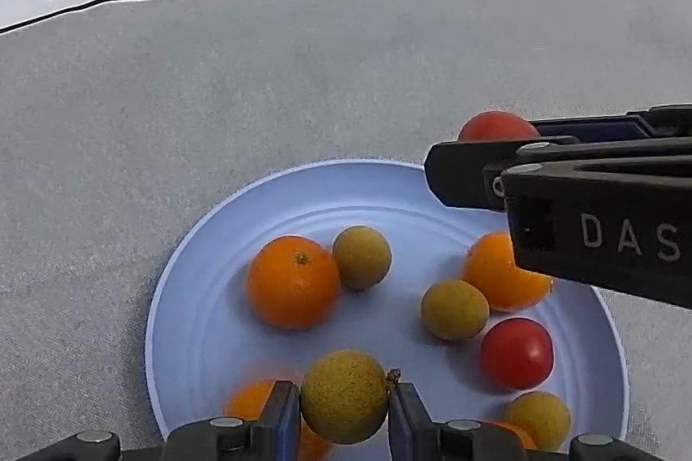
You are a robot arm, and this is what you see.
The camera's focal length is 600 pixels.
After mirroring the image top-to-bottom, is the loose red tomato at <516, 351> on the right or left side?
right

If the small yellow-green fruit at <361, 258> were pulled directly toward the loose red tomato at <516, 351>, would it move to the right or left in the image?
right

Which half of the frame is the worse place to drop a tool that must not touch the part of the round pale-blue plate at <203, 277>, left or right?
left

